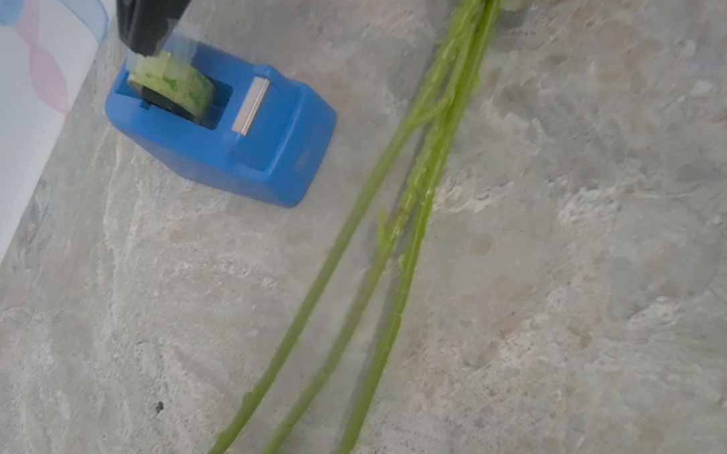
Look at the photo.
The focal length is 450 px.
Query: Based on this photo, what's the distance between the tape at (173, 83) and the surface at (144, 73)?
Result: ~16 mm.
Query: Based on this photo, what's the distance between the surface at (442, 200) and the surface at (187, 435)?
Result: ~156 mm.
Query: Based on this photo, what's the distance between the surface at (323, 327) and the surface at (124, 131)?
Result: ~141 mm.
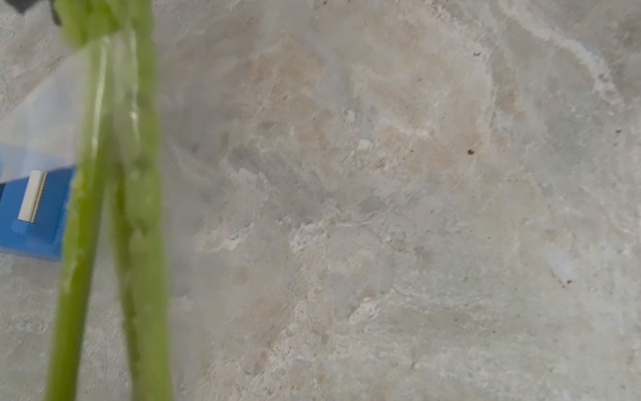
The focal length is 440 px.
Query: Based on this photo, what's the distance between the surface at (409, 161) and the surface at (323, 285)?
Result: ~69 mm.
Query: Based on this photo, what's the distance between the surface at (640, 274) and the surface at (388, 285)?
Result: ~92 mm.
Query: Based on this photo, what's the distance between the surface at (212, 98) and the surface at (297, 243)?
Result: ~90 mm.
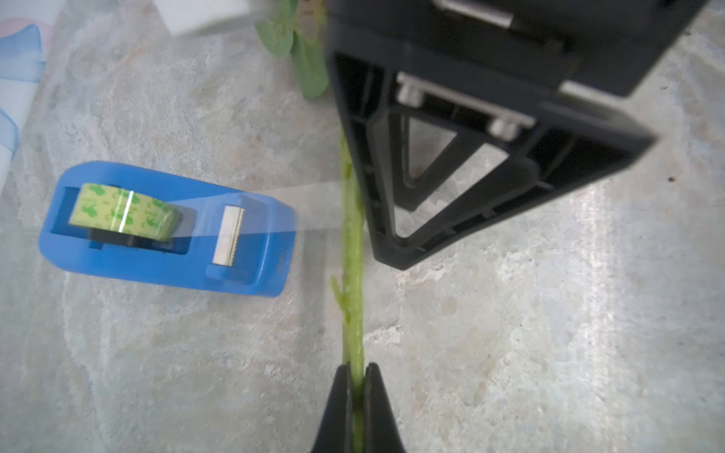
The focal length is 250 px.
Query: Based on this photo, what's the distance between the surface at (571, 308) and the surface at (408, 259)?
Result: ~86 mm.
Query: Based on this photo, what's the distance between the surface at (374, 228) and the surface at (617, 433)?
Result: ~134 mm.
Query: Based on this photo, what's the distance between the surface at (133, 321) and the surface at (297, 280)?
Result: ~113 mm.
